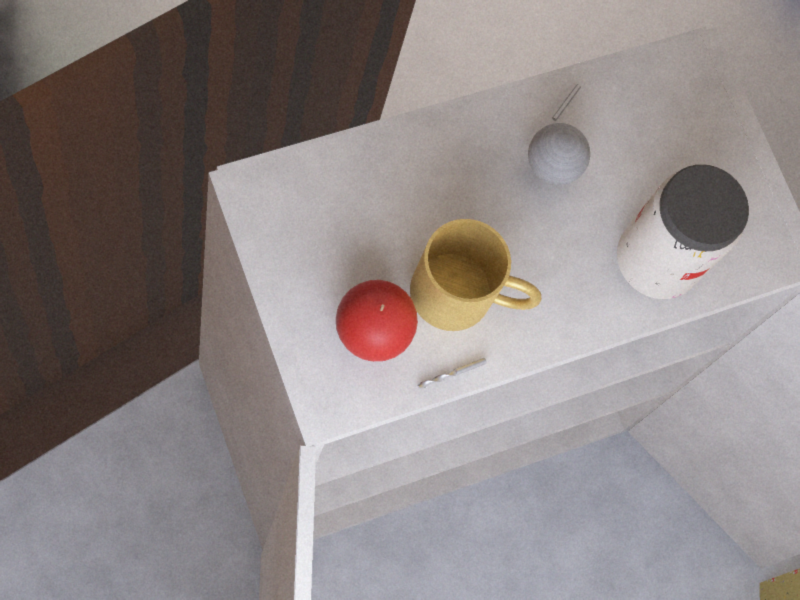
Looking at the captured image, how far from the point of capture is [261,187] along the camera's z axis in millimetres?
1390

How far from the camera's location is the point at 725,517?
2.00 meters

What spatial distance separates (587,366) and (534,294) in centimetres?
30.5

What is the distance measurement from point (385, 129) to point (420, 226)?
9.9cm

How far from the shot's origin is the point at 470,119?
1439 mm

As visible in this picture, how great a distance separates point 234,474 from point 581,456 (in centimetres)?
45.6

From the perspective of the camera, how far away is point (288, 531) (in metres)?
1.41

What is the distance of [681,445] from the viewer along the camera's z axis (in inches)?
76.70

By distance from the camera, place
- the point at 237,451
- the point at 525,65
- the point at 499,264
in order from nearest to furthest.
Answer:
the point at 499,264 → the point at 237,451 → the point at 525,65

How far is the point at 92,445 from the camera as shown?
1952 millimetres

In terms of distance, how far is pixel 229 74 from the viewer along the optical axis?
207.8cm

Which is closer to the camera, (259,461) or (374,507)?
(259,461)

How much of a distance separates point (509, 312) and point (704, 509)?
0.76 meters

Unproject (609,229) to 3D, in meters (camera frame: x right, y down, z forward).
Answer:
(0.193, -0.065, 1.425)

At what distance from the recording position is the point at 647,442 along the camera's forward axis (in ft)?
6.65

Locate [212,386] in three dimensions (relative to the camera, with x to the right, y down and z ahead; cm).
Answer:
(-23.4, 10.8, 192.4)

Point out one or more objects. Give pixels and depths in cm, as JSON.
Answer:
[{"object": "jar", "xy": [683, 231], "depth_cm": 128.0}, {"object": "mug", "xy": [466, 274], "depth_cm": 138.8}]

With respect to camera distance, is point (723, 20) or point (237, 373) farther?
point (723, 20)
